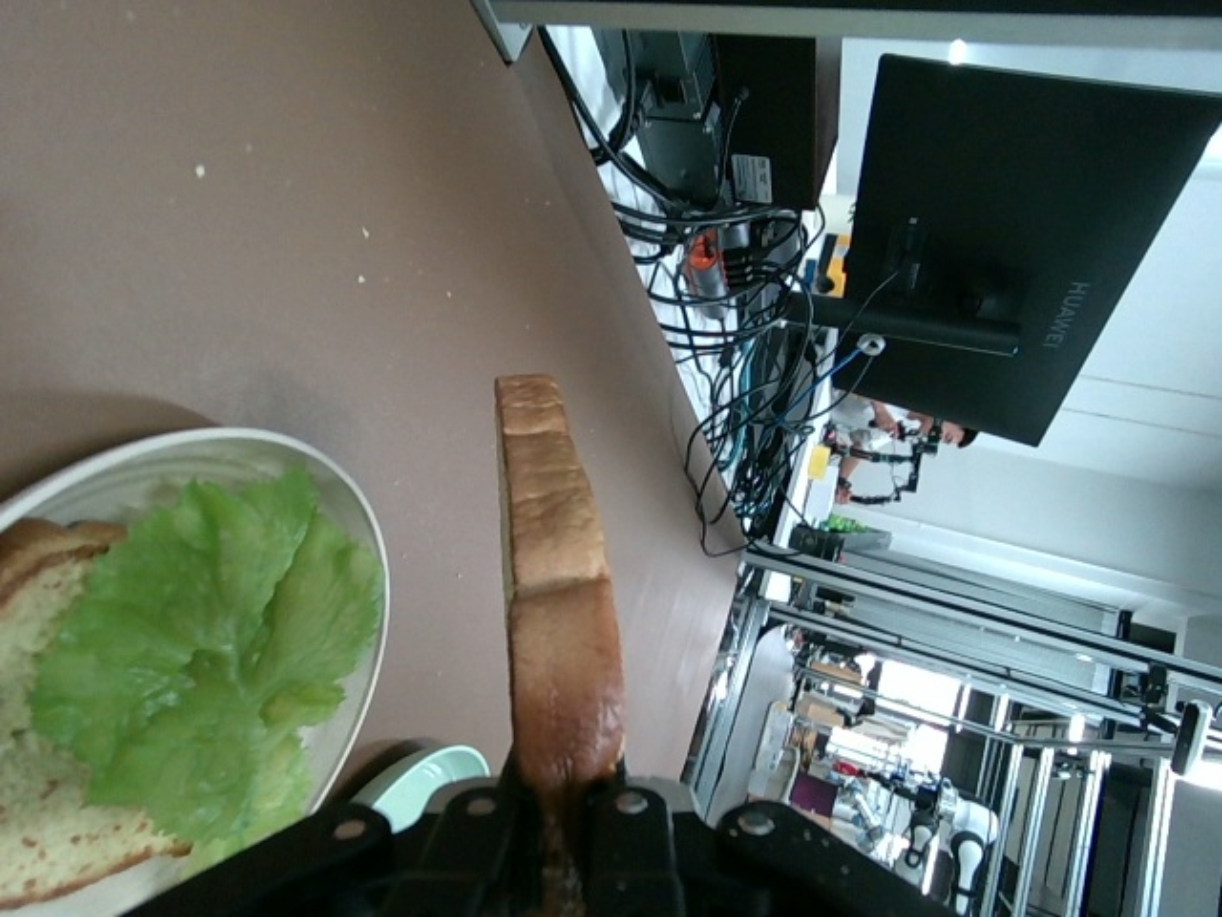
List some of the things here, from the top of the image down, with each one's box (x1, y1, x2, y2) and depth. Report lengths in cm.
1. black computer monitor: [817, 55, 1222, 445], 86.3 cm
2. white plate: [0, 428, 390, 917], 22.2 cm
3. green lettuce leaf: [31, 470, 382, 858], 25.4 cm
4. light green bowl: [353, 745, 491, 833], 43.6 cm

